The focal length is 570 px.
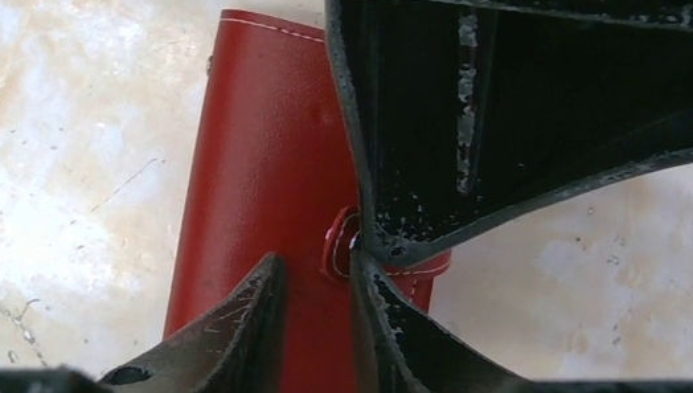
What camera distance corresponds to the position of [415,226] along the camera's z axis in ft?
0.43

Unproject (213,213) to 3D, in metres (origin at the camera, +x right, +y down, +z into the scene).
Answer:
(-0.036, 0.005, 0.155)

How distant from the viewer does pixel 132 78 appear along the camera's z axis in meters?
0.17

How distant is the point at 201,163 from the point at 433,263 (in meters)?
0.07

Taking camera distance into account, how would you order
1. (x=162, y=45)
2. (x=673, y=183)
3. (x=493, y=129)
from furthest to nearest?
(x=673, y=183)
(x=162, y=45)
(x=493, y=129)

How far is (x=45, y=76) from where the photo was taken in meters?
0.16

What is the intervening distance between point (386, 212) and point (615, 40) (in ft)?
0.20

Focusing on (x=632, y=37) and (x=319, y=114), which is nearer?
(x=632, y=37)

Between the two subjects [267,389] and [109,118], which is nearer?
[267,389]

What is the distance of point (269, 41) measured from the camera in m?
0.15

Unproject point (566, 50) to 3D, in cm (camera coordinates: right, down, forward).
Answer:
(3.5, -2.4, 9.2)

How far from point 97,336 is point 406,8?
137 mm

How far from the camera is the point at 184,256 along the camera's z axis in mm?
159

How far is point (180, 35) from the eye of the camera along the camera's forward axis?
0.17 m

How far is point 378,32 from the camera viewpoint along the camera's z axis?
3.99 inches

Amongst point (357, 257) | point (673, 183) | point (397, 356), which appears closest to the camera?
point (397, 356)

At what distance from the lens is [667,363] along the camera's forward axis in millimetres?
201

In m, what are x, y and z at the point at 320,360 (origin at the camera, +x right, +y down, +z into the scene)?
(-0.007, 0.045, 0.156)

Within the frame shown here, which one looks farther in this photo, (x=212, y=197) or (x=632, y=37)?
(x=212, y=197)

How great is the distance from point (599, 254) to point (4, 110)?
0.19m

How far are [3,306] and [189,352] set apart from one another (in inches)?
4.61

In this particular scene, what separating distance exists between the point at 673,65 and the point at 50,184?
15.9 centimetres

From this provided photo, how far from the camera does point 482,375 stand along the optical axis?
0.247ft
